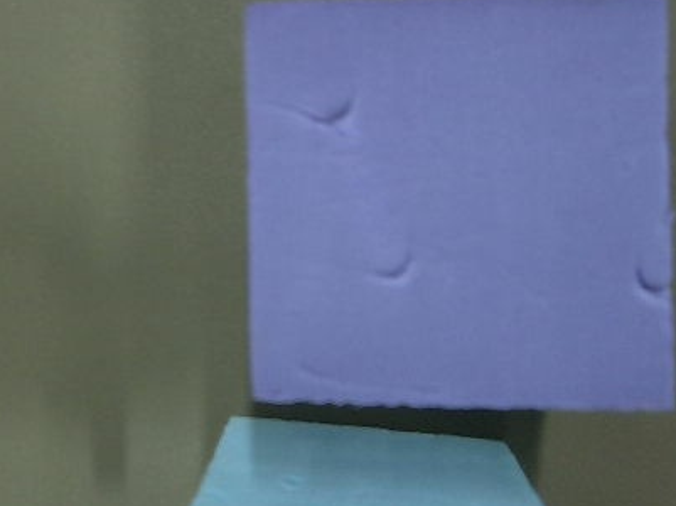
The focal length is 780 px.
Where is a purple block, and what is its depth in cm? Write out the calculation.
Location: (462, 216)
Edge pixels: (250, 207), (670, 201)
Apparent span = √((670 - 250)² + (207 - 201)²) = 420 px
Real span ≈ 6.1 cm
Depth = focal length × real span / apparent span = 780 × 6.1 / 420 = 11.3 cm
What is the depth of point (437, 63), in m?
0.115
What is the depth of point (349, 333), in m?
0.117
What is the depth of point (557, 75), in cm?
11.3
